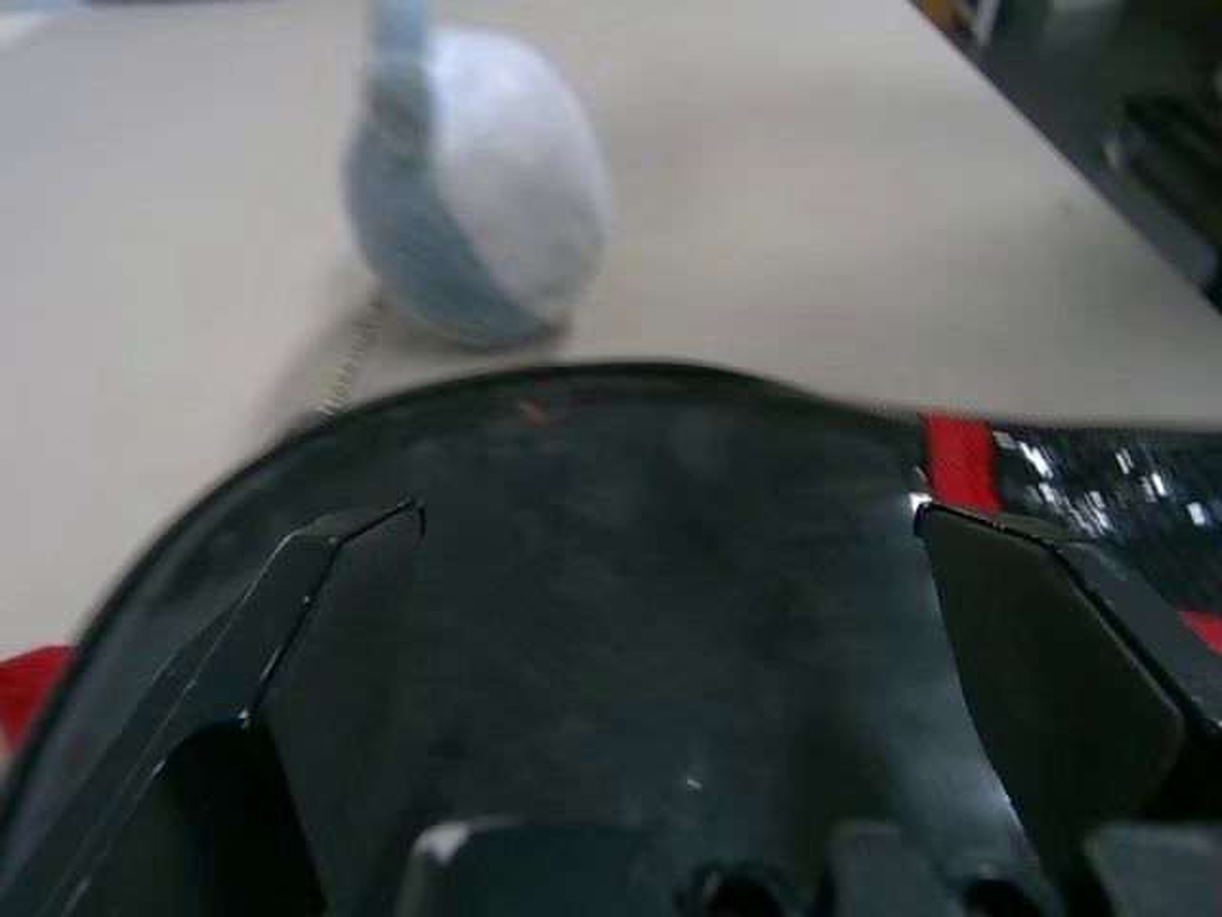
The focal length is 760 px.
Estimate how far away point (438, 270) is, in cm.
20.7
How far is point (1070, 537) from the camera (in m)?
0.078
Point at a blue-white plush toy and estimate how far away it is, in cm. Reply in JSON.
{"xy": [478, 172], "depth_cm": 19.0}
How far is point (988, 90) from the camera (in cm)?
34.5
